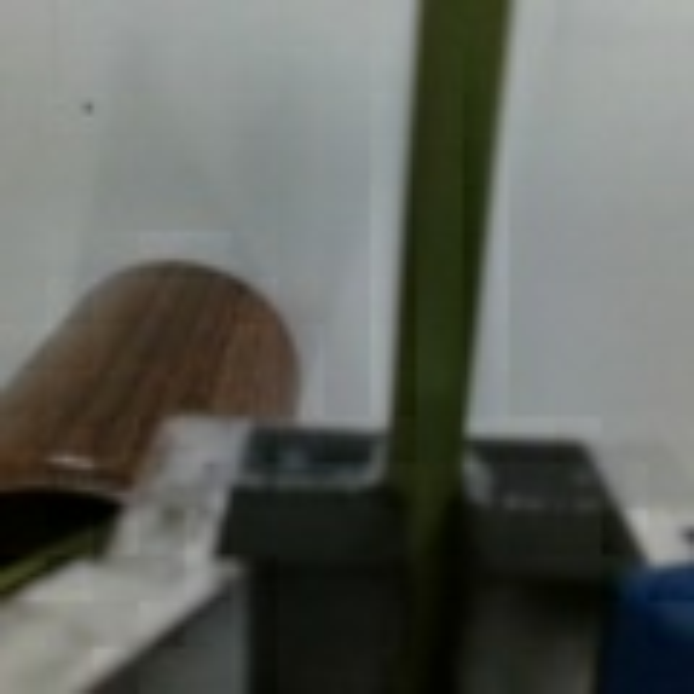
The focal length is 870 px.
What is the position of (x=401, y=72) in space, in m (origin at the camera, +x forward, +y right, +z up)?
(0.292, 0.009, 0.100)

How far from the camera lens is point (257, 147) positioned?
30.1 centimetres

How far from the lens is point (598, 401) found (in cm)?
33.8

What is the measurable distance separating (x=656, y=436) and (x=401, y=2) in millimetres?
185

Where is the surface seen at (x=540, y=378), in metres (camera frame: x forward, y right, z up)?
(0.334, 0.063, -0.002)

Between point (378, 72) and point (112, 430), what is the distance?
0.533ft

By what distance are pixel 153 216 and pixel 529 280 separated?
0.446 feet

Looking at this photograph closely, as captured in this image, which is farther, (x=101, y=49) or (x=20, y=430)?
(x=101, y=49)

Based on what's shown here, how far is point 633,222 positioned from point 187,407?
180 millimetres

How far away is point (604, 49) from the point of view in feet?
0.953

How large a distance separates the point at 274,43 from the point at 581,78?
0.102 meters

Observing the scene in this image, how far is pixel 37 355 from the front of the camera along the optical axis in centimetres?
24.6

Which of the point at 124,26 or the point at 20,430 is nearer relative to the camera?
the point at 20,430

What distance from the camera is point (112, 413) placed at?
0.198m

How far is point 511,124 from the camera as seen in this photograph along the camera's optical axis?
11.76 inches

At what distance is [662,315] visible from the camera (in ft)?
1.065

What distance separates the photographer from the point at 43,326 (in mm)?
323

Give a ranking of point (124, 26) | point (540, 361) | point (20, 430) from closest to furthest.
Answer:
point (20, 430), point (124, 26), point (540, 361)

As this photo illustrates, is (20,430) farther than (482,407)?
No

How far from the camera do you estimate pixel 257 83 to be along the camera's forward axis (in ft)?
0.962

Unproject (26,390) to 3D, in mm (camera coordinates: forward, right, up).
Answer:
(213, -84, -4)

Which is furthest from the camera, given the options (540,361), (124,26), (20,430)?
(540,361)

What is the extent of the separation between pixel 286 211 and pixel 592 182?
0.107 metres
